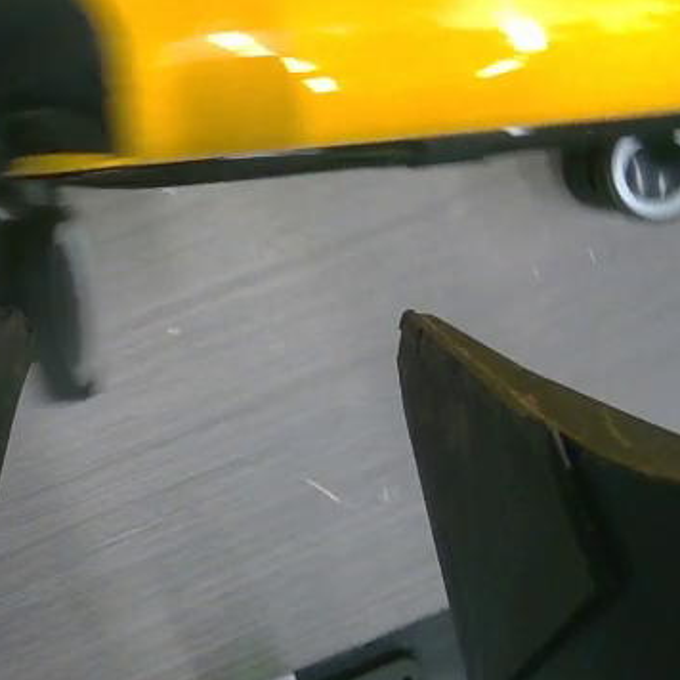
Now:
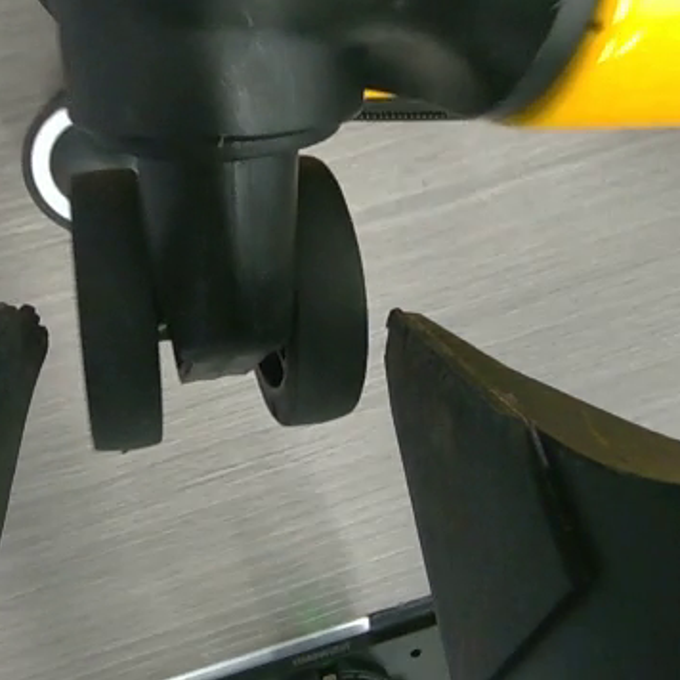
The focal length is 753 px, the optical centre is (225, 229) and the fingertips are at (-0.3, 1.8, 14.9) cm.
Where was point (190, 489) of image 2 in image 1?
[104, 550]
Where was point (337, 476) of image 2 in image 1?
[243, 529]
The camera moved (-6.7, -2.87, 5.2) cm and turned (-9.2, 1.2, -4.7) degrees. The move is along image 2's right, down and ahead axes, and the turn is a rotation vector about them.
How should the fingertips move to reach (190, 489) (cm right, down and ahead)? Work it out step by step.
Same point in image 1: (104, 550)
Lens distortion: small
Corrected for the turn = (104, 550) rotated by (9.2, -1.2, 4.7) degrees = (75, 405)
Parallax in x = 75 - 190 = -115 px
Pixels from centre = 75 - 225 = -150 px
Depth = (focal length · move right - pixels from centre · move ahead) / parallax = (753 · (-6.7) - (-150) · 5.2) / (-115) = (-5045.1 - (-780)) / (-115) = -4265.1 / (-115) = 37.1 cm
Right of the camera = (x - centre x) · depth / focal length = (190 - 225) · 37.1 / 753 = -1.7 cm
Down from the camera = (y - centre y) · depth / focal length = (489 - 229) · 37.1 / 753 = 12.8 cm
Offset = (right, down, depth) - fingertips = (-1.7, 12.8, 37.1) - (-0.3, 1.8, 14.9) = (-1.4, 11.0, 22.2) cm
Between the fingers? no
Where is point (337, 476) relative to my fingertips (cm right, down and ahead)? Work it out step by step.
Same point in image 1: (243, 529)
Lens distortion: small
Corrected for the turn = (243, 529) rotated by (9.2, -1.2, 4.7) degrees = (208, 396)
Parallax in x = 208 - 337 = -129 px
Pixels from centre = 208 - 225 = -17 px
Depth = (focal length · move right - pixels from centre · move ahead) / parallax = (753 · (-6.7) - (-17) · 5.2) / (-129) = (-5045.1 - (-88.4)) / (-129) = -4956.7 / (-129) = 38.4 cm
Right of the camera = (x - centre x) · depth / focal length = (337 - 225) · 38.4 / 753 = 5.7 cm
Down from the camera = (y - centre y) · depth / focal length = (476 - 229) · 38.4 / 753 = 12.6 cm
Offset = (right, down, depth) - fingertips = (5.7, 12.6, 38.4) - (-0.3, 1.8, 14.9) = (6.0, 10.8, 23.5) cm
Between the fingers? no
